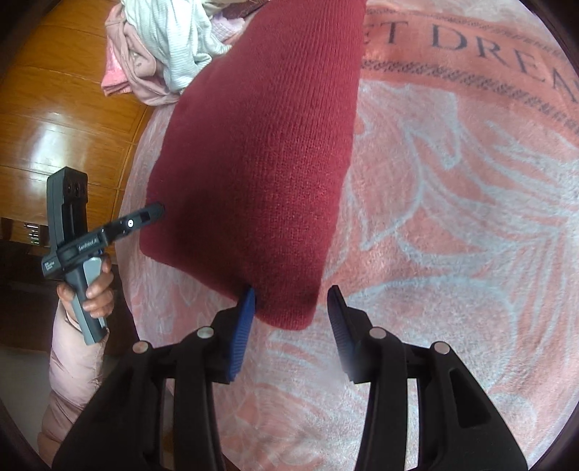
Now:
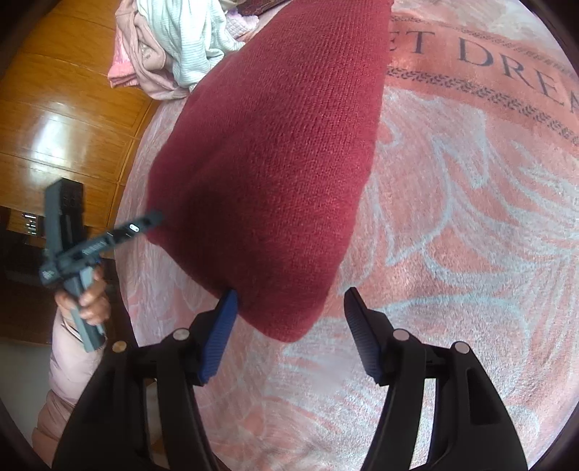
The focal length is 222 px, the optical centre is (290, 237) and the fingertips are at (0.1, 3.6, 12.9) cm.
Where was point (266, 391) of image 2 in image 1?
[257, 378]
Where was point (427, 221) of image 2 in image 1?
[399, 204]
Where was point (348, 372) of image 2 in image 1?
[330, 357]
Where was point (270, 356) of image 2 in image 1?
[259, 343]
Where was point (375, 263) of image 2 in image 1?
[350, 248]
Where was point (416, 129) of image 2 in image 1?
[387, 118]
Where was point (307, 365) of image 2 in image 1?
[292, 351]
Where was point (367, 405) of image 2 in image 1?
[350, 389]
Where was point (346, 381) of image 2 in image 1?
[329, 365]
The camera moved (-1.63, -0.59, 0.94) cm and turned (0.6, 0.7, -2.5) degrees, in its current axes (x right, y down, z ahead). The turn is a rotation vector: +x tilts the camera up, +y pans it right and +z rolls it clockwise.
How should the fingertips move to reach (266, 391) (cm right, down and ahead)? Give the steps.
In image 1: (257, 378)
Lens distortion: too large to triangulate
Estimated depth ≈ 15.9 cm
Right of the camera ≈ -2.1 cm
Down from the camera ≈ 13.4 cm
Offset = (right, down, depth) − fingertips = (-2.1, 13.4, 15.9) − (0.1, 3.6, 12.9) = (-2.2, 9.8, 3.0) cm
Between the fingers? no
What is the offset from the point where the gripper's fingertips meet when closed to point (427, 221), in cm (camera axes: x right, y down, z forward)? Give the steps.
In image 1: (399, 204)
Lens distortion: too large to triangulate
Estimated depth ≈ 11.4 cm
Right of the camera ≈ 8.2 cm
Down from the camera ≈ -1.0 cm
Offset = (right, down, depth) − fingertips = (8.2, -1.0, 11.4) − (0.1, 3.6, 12.9) = (8.1, -4.6, -1.5) cm
Between the fingers? no
